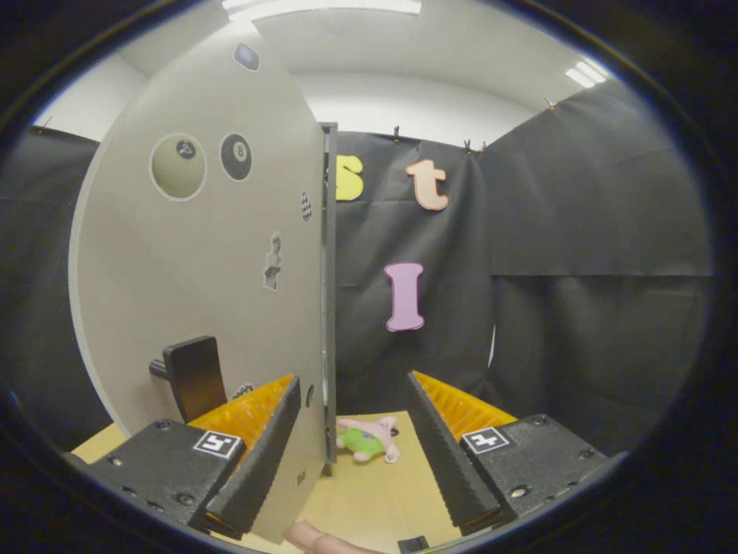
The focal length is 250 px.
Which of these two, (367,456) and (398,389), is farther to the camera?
(398,389)

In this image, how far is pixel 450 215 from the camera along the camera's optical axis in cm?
97.4

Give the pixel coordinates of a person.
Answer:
[312,537]

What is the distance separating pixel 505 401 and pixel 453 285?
641 millimetres

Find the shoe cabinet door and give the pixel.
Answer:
(204,292)

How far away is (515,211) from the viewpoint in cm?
83.9

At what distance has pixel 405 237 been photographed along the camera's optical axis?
0.968 m

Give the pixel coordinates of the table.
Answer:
[373, 492]

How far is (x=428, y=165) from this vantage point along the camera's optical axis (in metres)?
0.976

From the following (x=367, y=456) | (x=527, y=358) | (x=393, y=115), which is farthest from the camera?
(x=393, y=115)

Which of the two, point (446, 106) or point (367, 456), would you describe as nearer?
point (367, 456)

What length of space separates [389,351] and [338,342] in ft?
0.682

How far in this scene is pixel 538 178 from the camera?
2.244ft

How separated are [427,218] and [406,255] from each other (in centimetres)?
20.1

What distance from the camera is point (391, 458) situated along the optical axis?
0.518 meters

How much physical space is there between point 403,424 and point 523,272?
30.47 inches

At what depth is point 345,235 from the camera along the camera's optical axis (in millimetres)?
953

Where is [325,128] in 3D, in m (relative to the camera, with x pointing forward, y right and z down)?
(0.407, -0.077, -0.345)

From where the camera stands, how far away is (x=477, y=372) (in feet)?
3.168

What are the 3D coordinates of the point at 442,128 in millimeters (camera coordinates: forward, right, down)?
(1012, 407, -876)
